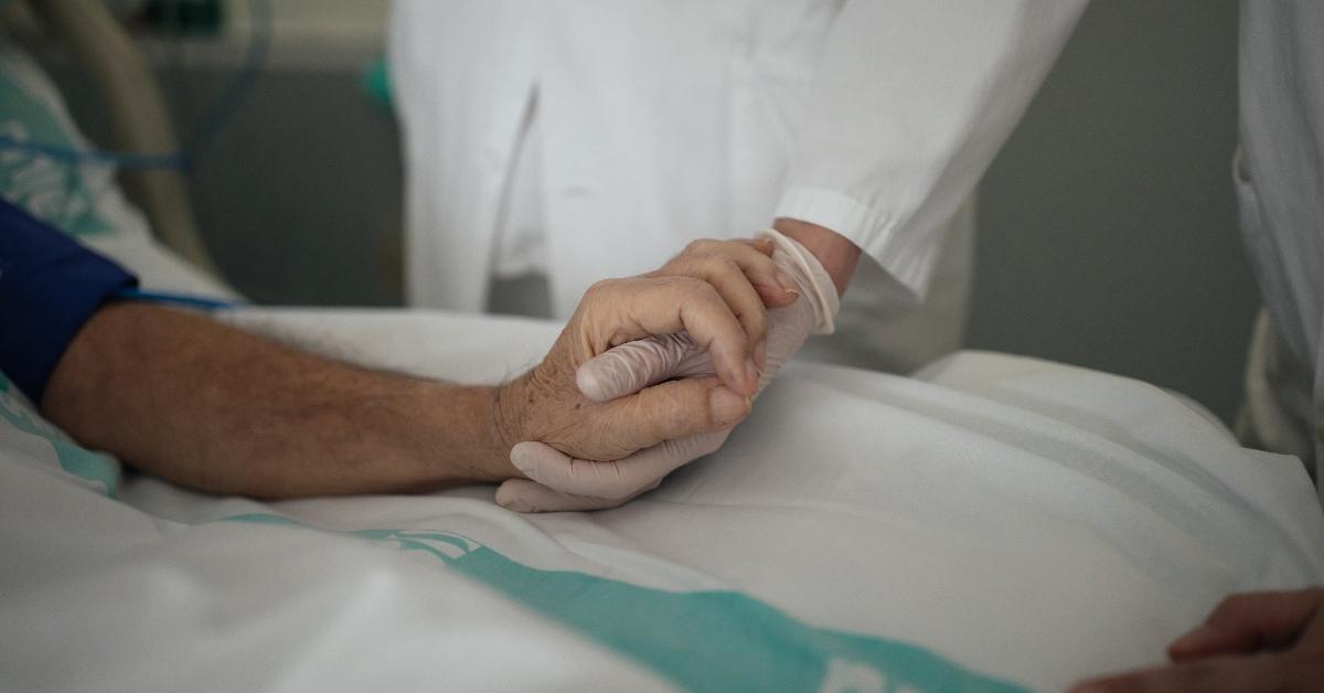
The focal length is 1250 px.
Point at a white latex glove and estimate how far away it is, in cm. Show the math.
Pixel: (650, 370)
Endpoints: (510, 508), (825, 272)
Size in pixels = √((825 - 510)² + (508 - 272)²) = 394 px
Physical size ≈ 20.0 cm
Depth = focal length · physical size / size in pixels = 1250 · 20.0 / 394 = 63.5 cm
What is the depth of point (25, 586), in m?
0.557
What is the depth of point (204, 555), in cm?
57.2
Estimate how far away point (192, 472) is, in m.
0.737
